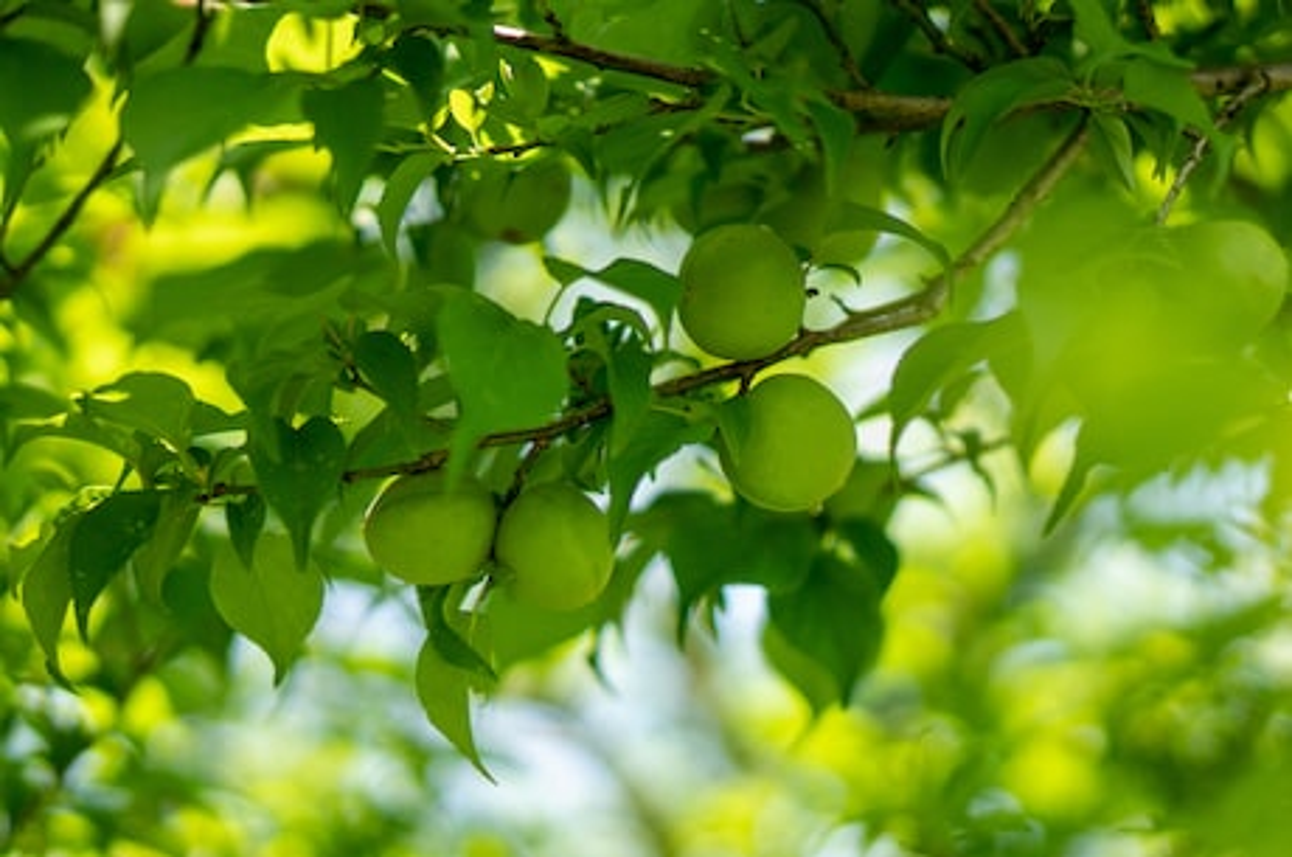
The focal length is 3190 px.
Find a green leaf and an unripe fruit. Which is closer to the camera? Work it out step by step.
Green leaf: at (498, 369), depth ≈ 79.8 cm
Unripe fruit: at (740, 293), depth ≈ 90.2 cm
Comparison: 79.8 < 90.2
Closer to the camera: green leaf
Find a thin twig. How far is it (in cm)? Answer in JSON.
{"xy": [804, 341], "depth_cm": 93.7}
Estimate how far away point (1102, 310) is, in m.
0.858
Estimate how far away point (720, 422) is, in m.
0.892
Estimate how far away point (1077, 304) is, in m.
0.841
